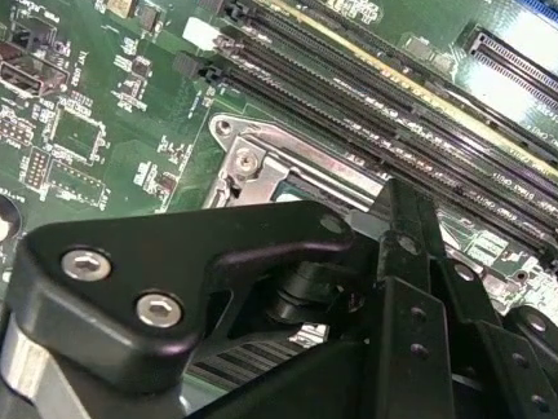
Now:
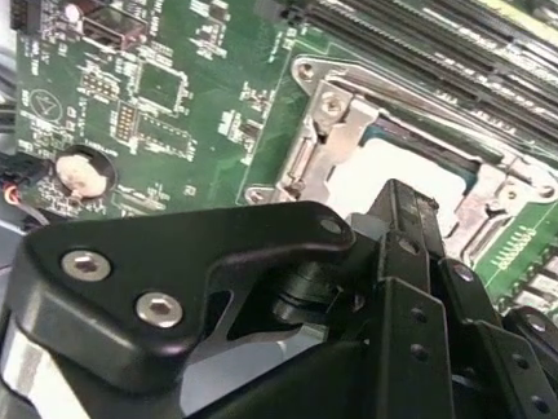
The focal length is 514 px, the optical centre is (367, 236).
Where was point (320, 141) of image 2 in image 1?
[234, 195]
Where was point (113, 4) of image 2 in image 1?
[35, 53]
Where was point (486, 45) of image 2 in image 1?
[389, 114]
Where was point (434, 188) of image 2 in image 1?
hidden
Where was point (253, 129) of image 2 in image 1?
[169, 181]
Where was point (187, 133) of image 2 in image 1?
[101, 182]
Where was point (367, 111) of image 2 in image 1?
[279, 169]
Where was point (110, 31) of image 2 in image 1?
[29, 77]
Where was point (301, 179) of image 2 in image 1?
hidden
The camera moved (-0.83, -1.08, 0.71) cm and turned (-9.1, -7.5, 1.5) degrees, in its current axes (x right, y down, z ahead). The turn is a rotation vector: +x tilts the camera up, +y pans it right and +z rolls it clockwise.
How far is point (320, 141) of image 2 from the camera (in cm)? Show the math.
Same point in image 1: (234, 195)
Lens distortion: small
Without the rotation = (234, 195) rotated by (9.1, 7.5, -1.5) degrees = (299, 116)
Parallax in y = 116 - 141 = -25 px
Pixels from centre = 116 - 236 = -120 px
Depth = (focal length × move down - pixels from centre × move ahead) / parallax = (514 × (-1.08) - (-120) × 0.71) / (-25) = (-555.12 - (-85.2)) / (-25) = -469.92 / (-25) = 18.8 cm
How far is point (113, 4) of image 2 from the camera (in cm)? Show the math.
Same point in image 1: (35, 53)
Lens distortion: small
Without the rotation = (35, 53) rotated by (9.1, 7.5, -1.5) degrees = (99, -19)
Parallax in y = -19 - 4 = -23 px
Pixels from centre = -19 - 236 = -255 px
Depth = (focal length × move down - pixels from centre × move ahead) / parallax = (514 × (-1.08) - (-255) × 0.71) / (-23) = (-555.12 - (-181.05)) / (-23) = -374.07 / (-23) = 16.3 cm
